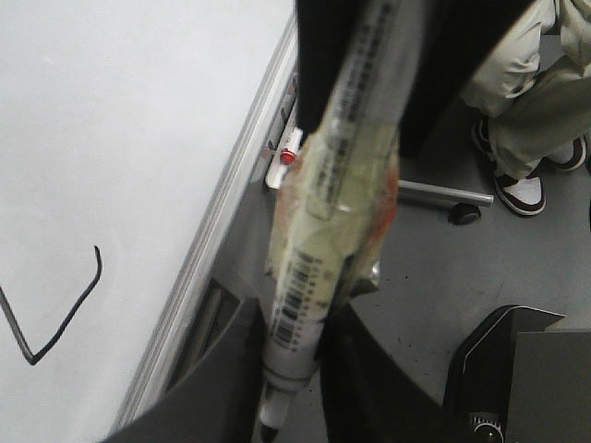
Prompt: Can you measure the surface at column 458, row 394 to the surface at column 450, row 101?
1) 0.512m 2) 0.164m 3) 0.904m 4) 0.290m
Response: 3

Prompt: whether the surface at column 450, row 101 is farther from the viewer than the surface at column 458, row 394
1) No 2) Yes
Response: 1

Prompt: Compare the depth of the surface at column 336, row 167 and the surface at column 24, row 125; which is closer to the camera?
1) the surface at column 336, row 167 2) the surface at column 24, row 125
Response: 1

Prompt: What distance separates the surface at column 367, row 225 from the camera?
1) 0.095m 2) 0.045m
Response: 1

